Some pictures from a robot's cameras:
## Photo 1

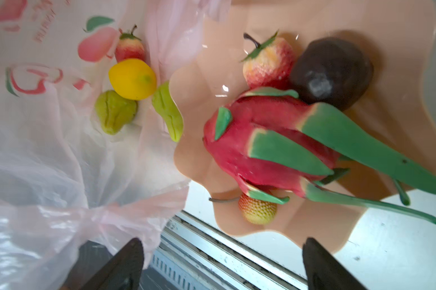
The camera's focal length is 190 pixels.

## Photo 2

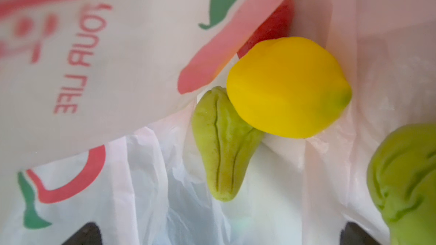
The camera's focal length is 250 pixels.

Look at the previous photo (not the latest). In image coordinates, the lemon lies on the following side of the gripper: left.
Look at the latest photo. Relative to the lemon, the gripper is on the left.
